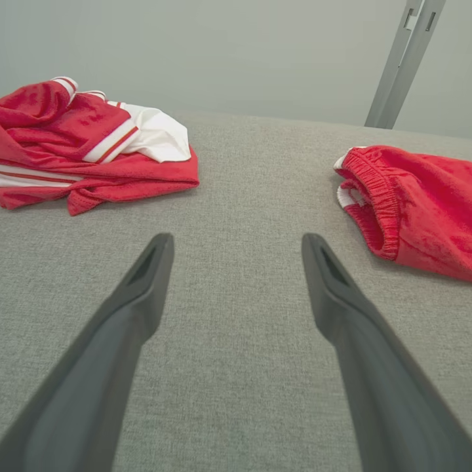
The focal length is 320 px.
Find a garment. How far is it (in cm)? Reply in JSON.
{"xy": [59, 143], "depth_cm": 28.6}
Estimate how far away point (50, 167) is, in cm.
27.0
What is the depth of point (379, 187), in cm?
24.9
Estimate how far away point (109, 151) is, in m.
0.278
